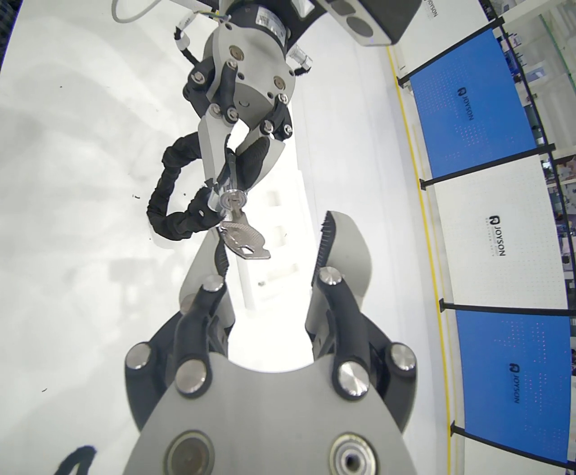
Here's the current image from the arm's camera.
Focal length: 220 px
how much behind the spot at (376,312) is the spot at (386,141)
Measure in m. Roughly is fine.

0.5 metres

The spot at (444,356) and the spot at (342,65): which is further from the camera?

the spot at (444,356)

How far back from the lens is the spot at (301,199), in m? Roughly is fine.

0.6 metres

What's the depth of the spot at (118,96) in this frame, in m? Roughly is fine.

0.4 metres

